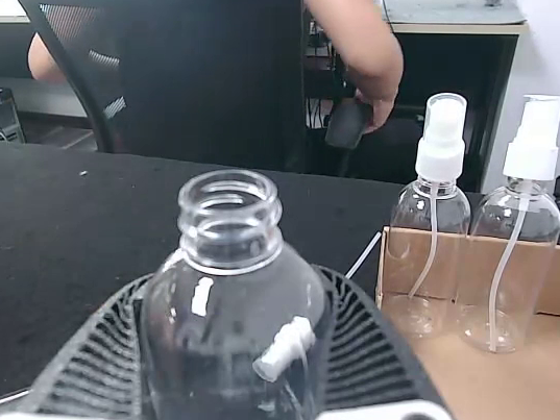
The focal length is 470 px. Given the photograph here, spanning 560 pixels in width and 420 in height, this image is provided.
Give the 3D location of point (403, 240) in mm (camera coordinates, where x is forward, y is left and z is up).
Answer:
(295, -75, -19)

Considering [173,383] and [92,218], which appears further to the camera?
[92,218]

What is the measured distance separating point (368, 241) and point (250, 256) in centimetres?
32.9

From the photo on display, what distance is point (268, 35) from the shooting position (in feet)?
2.29

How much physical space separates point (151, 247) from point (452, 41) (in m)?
1.80

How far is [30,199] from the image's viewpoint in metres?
0.49

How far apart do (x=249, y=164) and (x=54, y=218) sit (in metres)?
0.43

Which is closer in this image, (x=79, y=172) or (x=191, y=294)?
(x=191, y=294)

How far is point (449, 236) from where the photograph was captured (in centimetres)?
28.2

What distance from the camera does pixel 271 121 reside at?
786 mm

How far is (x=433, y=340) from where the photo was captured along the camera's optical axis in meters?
0.32

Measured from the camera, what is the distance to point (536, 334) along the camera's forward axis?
30.6cm

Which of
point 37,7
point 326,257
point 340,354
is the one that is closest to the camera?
point 340,354

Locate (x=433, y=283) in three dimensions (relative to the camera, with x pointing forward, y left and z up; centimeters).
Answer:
(30.5, -9.6, -4.6)

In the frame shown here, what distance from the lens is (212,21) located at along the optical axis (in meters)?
0.69

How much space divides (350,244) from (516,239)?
0.17 metres

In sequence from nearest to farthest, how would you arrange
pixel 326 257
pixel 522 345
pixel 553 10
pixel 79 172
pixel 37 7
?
1. pixel 522 345
2. pixel 326 257
3. pixel 79 172
4. pixel 37 7
5. pixel 553 10

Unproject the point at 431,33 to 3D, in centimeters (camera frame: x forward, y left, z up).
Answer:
(186.4, -58.7, 68.7)

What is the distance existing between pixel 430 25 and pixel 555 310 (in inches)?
67.54

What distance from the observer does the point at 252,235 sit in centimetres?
10.5

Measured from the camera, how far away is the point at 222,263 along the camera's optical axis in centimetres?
10.5

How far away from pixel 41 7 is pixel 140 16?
16.5 cm

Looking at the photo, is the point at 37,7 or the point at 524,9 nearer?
the point at 37,7
